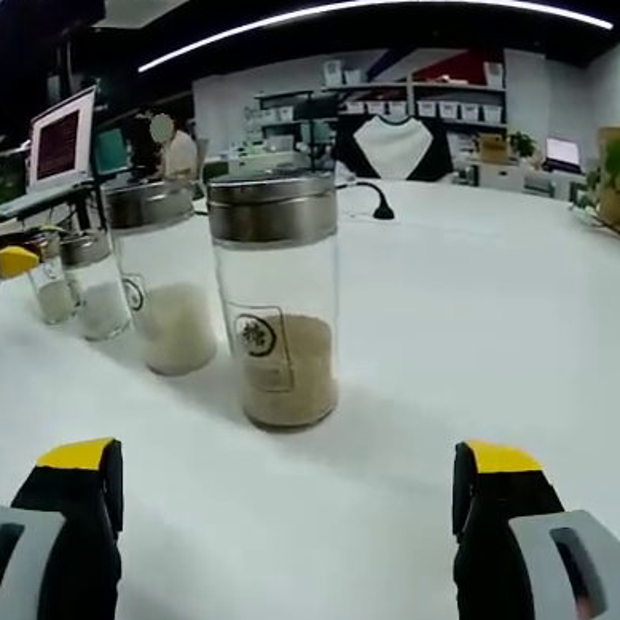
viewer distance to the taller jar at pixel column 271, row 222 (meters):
0.117
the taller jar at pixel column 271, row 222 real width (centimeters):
4.8
